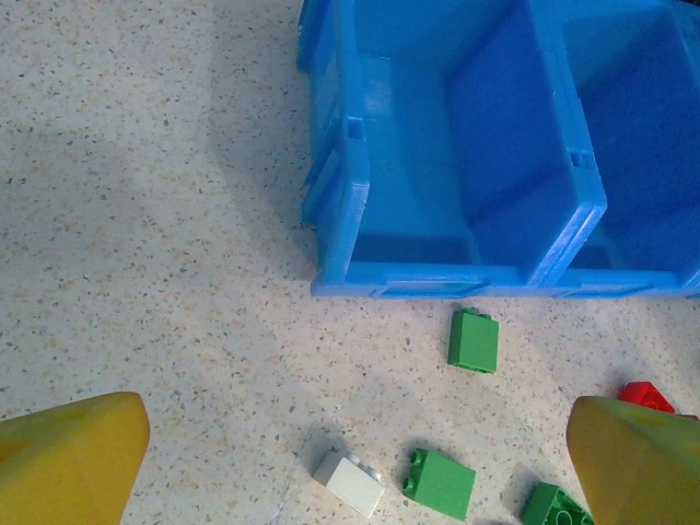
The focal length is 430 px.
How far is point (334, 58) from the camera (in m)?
0.237
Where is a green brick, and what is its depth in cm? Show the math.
Location: (473, 339)
Edge pixels: (471, 370), (477, 313)
Size in pixels = √((477 − 471)² + (370 − 313)²) = 57 px
Real size ≈ 4.2 cm
Depth = focal length × real size / size in pixels = 430 × 4.2 / 57 = 31.7 cm
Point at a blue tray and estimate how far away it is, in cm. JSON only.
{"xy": [340, 209], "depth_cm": 21.5}
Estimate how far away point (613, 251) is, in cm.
39.2
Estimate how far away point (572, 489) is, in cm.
31.5
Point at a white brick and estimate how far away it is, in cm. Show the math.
Location: (350, 482)
Edge pixels: (323, 459), (379, 501)
Size in pixels = √((379 − 323)² + (501 − 459)²) = 70 px
Real size ≈ 4.1 cm
Depth = focal length × real size / size in pixels = 430 × 4.1 / 70 = 25.2 cm
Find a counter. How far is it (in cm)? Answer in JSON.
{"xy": [164, 219], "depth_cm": 28.1}
